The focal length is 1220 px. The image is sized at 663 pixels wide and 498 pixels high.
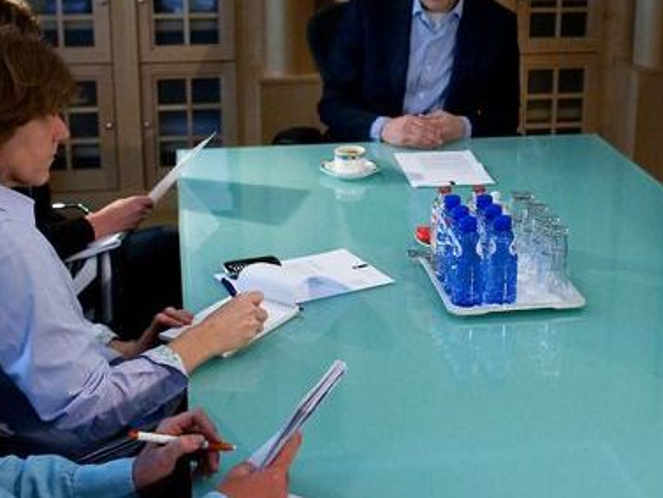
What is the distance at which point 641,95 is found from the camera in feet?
15.7

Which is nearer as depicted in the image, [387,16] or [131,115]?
[387,16]

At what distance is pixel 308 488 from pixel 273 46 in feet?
10.9

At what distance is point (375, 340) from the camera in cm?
208

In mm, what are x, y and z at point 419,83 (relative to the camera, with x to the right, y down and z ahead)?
(272, -512, 3750)

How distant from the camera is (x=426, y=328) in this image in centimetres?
212

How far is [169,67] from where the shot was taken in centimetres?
485

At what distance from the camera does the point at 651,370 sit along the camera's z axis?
1.95 metres

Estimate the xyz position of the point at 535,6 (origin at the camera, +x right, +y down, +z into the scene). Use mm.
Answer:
(823, -979, 4864)

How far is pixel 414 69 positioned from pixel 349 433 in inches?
84.5

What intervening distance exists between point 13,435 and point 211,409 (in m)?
0.35

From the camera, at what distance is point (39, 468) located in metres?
1.73

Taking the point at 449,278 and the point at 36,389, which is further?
the point at 449,278

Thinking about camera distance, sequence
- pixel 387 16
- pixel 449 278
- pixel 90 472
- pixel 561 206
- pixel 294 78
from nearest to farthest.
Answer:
pixel 90 472, pixel 449 278, pixel 561 206, pixel 387 16, pixel 294 78

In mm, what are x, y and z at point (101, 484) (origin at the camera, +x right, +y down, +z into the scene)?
(-320, 327, 1716)

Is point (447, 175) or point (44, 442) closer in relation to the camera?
point (44, 442)

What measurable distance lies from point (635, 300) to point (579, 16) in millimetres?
2929

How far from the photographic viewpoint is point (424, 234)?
8.24 feet

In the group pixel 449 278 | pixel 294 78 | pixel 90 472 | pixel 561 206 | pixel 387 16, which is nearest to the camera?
pixel 90 472

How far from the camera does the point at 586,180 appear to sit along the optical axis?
2994 millimetres

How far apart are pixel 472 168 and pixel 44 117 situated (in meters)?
1.33

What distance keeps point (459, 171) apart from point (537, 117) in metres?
2.15

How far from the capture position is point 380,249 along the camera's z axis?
2507 mm
